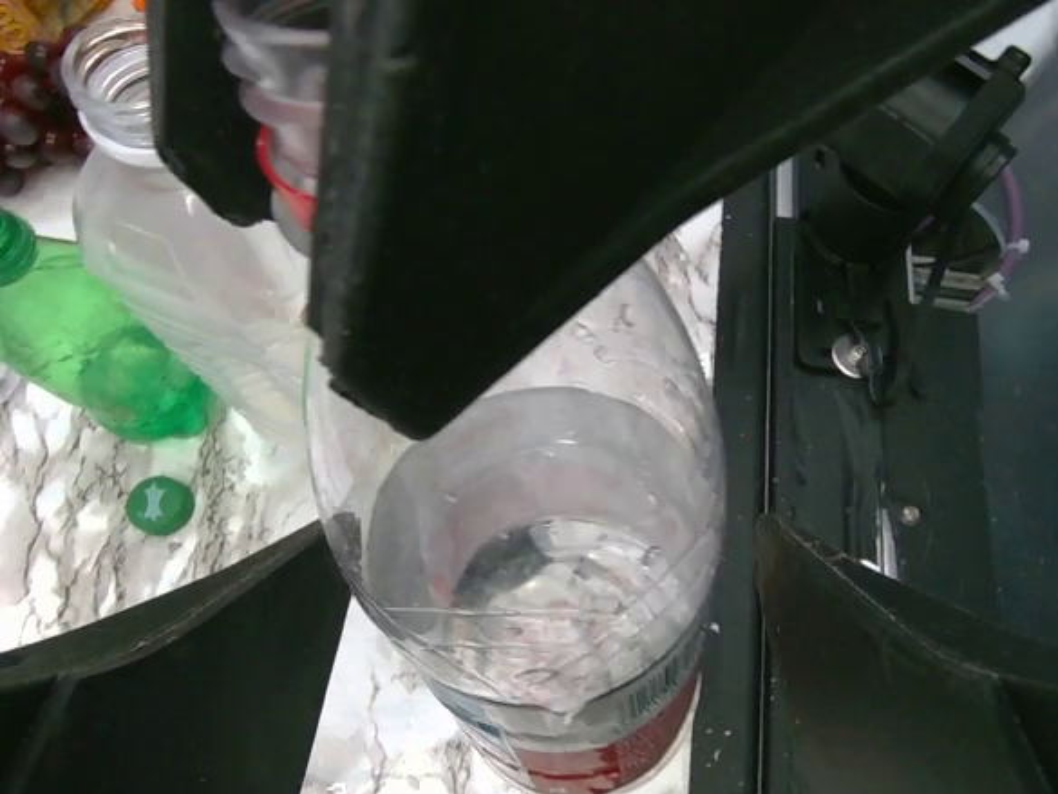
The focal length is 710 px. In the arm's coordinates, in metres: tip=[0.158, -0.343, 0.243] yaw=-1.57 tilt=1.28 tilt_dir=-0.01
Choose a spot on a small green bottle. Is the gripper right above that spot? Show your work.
Small green bottle: at (69, 335)
Going straight down, the gripper lands at: (553, 532)
Offset right in the image ≈ -0.197 m
Offset up in the image ≈ 0.110 m
Image right, in the arm's axes = (cos(yaw), sin(yaw)) = (cos(-1.57), sin(-1.57)) = (0.001, -1.000)
Image up, in the arm's axes = (-sin(yaw), cos(yaw)) = (1.000, 0.001)
Move = offset right × image right + offset up × image up = -0.197 × (0.001, -1.000) + 0.110 × (1.000, 0.001) = (0.110, 0.197) m
Target = tip + move = (0.158, -0.343) + (0.110, 0.197) = (0.268, -0.146) m
Distance to move = √(0.110² + 0.197²) = 0.226 m
Lined up (within 0.02 m)? 0.226 ≥ 0.02, so no
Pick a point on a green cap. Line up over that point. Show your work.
Green cap: at (158, 507)
Going straight down, the gripper lands at: (553, 532)
Offset right in the image ≈ -0.202 m
Offset up in the image ≈ 0.069 m
Image right, in the arm's axes = (cos(yaw), sin(yaw)) = (cos(-1.57), sin(-1.57)) = (0.001, -1.000)
Image up, in the arm's axes = (-sin(yaw), cos(yaw)) = (1.000, 0.001)
Move = offset right × image right + offset up × image up = -0.202 × (0.001, -1.000) + 0.069 × (1.000, 0.001) = (0.069, 0.202) m
Target = tip + move = (0.158, -0.343) + (0.069, 0.202) = (0.227, -0.141) m
Distance to move = √(0.069² + 0.202²) = 0.213 m
Lined up before the move (within 0.02 m)? 0.213 ≥ 0.02, so no
